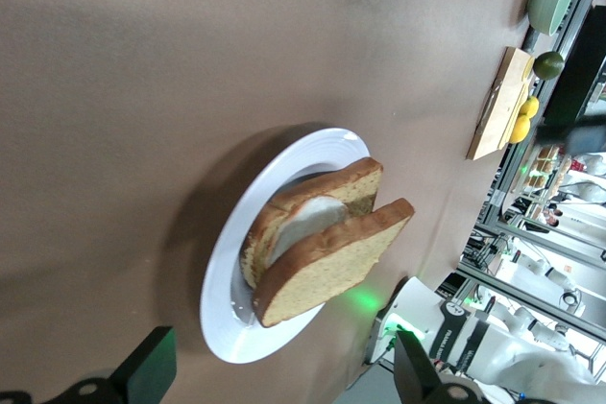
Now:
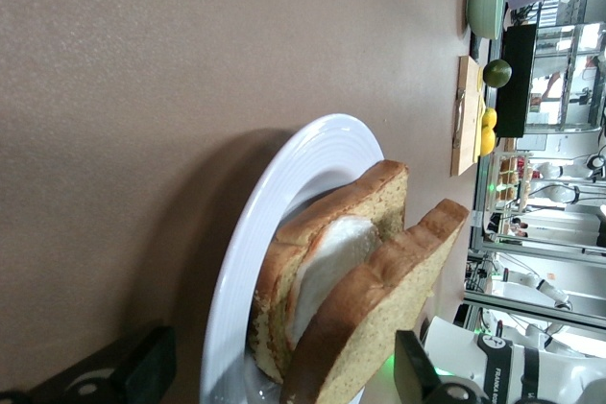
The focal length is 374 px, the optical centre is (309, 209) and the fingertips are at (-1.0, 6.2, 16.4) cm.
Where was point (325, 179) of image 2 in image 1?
[317, 167]
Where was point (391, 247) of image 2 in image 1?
[340, 226]
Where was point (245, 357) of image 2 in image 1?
[235, 270]
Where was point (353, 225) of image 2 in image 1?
[327, 203]
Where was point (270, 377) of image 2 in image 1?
[250, 286]
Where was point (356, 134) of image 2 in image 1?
[346, 140]
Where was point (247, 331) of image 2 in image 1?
[239, 255]
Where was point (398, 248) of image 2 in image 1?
[344, 228]
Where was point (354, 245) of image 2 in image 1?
[324, 216]
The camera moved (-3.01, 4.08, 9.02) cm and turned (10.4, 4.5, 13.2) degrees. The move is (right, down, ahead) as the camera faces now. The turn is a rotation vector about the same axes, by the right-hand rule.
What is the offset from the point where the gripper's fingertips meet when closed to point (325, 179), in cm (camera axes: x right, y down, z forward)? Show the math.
Match in image 1: (317, 167)
Lens distortion: small
Without the rotation = (317, 167) rotated by (-10.4, -4.5, -13.2) degrees = (286, 237)
Shift in y = 237 - 179 = 58 px
Pixels from centre = 237 - 209 = 28 px
Depth = (focal length × move down - pixels from centre × move ahead) / shift = (374 × 4.08 - 28 × 9.02) / 58 = (1525.92 - 252.56) / 58 = 1273.36 / 58 = 22.0 cm
Right of the camera = (x - centre x) × depth / focal length = (325 - 309) × 22.0 / 374 = 0.9 cm
Down from the camera = (y - centre y) × depth / focal length = (179 - 209) × 22.0 / 374 = -1.8 cm
Offset = (right, down, depth) - fingertips = (0.9, -1.8, 22.0) - (-1.0, 6.2, 16.4) = (1.9, -8.0, 5.6) cm
Is that point where the fingertips would close? no
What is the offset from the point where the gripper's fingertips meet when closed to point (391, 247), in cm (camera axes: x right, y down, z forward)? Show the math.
Match in image 1: (340, 226)
Lens distortion: small
Without the rotation = (340, 226) rotated by (-10.4, -4.5, -13.2) degrees = (322, 290)
Shift in x = 322 - 391 = -69 px
Pixels from centre = 322 - 309 = 13 px
Depth = (focal length × move right - pixels from centre × move ahead) / shift = (374 × (-3.01) - 13 × 9.02) / (-69) = (-1125.74 - 117.26) / (-69) = -1243 / (-69) = 18.0 cm
Right of the camera = (x - centre x) × depth / focal length = (391 - 309) × 18.0 / 374 = 3.9 cm
Down from the camera = (y - centre y) × depth / focal length = (247 - 209) × 18.0 / 374 = 1.8 cm
Offset = (right, down, depth) - fingertips = (3.9, 1.8, 18.0) - (-1.0, 6.2, 16.4) = (4.9, -4.4, 1.6) cm
Is that point where the fingertips would close? no
